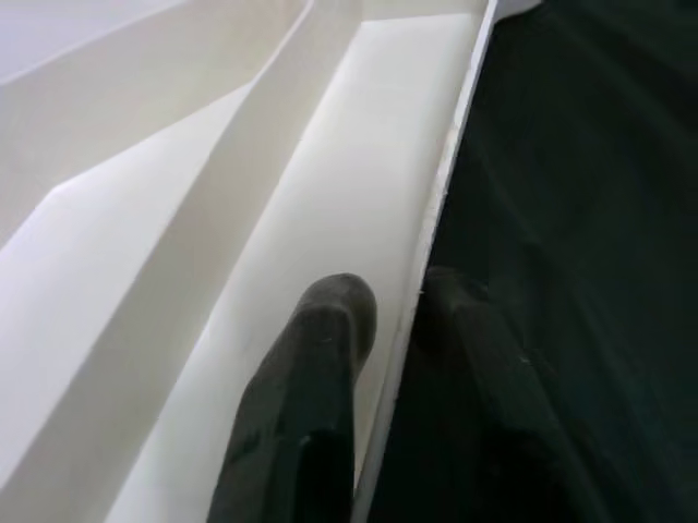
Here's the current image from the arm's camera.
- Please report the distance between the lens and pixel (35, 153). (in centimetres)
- Close to 20.6 cm.
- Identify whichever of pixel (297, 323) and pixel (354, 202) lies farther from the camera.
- Pixel (354, 202) is the more distant one.
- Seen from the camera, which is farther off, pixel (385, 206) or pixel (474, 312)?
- Pixel (385, 206) is farther.
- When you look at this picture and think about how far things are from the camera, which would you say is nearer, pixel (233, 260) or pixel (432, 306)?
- Going with pixel (432, 306).
